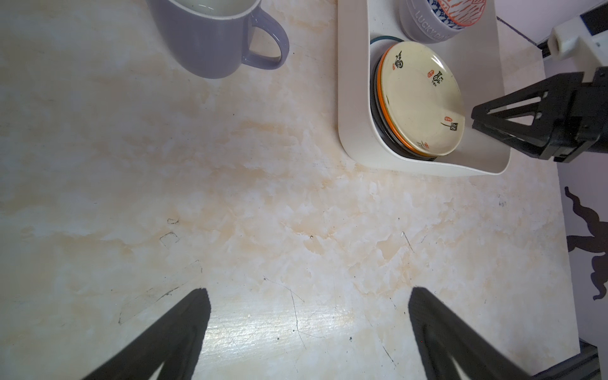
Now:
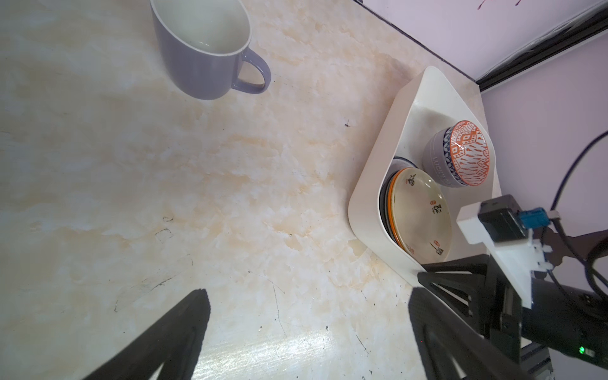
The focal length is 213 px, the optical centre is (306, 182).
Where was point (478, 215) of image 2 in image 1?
moved
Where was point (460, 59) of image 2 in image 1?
[520, 17]
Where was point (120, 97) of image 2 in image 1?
[114, 79]
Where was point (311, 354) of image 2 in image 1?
[333, 367]
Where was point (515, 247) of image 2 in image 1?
moved
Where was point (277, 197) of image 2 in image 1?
[296, 194]
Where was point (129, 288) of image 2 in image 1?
[134, 299]
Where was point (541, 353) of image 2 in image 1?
[590, 364]
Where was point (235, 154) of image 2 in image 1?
[247, 143]
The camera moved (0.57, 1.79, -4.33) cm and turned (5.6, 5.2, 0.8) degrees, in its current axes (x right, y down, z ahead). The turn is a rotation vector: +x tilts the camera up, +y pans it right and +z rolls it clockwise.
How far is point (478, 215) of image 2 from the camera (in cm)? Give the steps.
Same point in image 1: it moved, so can't triangulate
Depth ≈ 20.8 cm
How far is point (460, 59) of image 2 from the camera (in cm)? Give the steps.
Same point in image 1: (520, 17)
Lens distortion: small, but non-square pixels can throw off triangulation
Depth ≈ 68.2 cm
